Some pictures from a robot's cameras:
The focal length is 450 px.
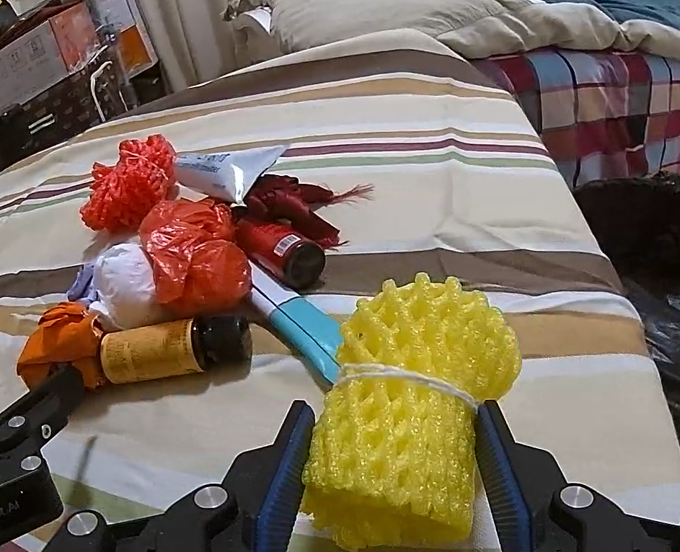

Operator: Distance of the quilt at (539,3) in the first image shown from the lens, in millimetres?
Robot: The quilt at (539,3) in the first image shown sits about 472 mm away.
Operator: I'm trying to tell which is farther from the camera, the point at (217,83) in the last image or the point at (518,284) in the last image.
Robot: I think the point at (217,83) in the last image.
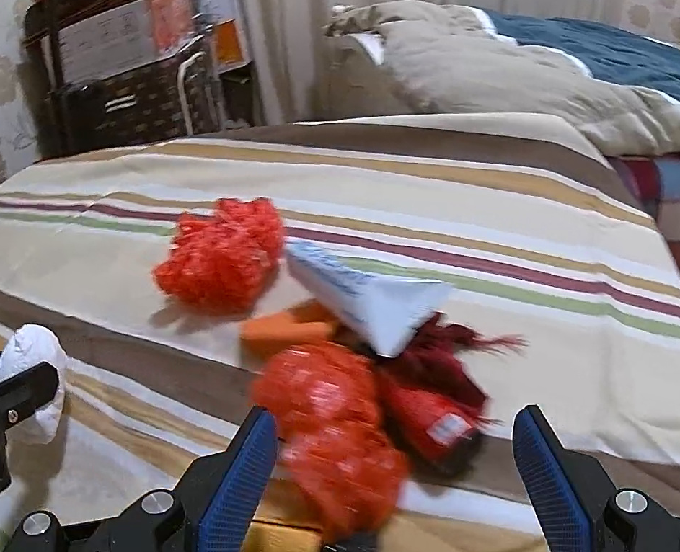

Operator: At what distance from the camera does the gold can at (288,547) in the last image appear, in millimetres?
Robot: I'd say 127 mm.
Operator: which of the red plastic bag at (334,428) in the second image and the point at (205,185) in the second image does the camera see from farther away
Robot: That's the point at (205,185) in the second image.
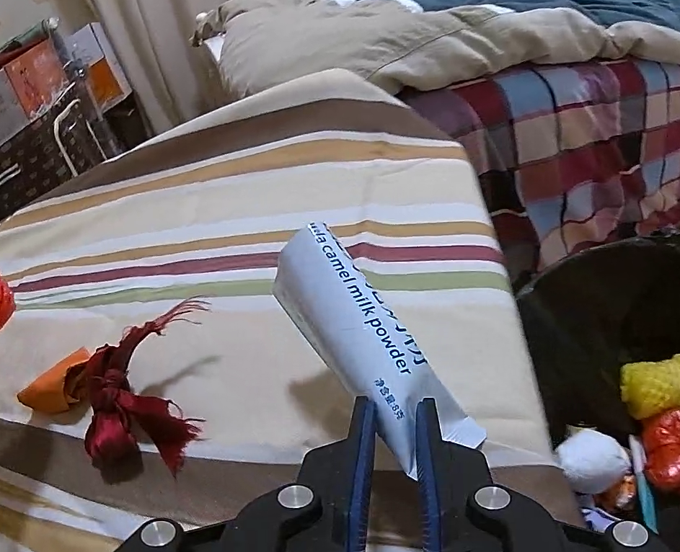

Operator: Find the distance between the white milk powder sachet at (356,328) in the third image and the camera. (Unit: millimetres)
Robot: Depth: 131 mm.
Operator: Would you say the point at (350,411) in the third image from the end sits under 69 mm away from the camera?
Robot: no
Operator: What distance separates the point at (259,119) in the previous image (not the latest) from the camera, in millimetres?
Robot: Approximately 1904 mm.
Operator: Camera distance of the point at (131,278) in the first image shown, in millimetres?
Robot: The camera is 191 mm from the point at (131,278) in the first image shown.
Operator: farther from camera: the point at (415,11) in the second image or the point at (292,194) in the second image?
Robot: It's the point at (415,11) in the second image.
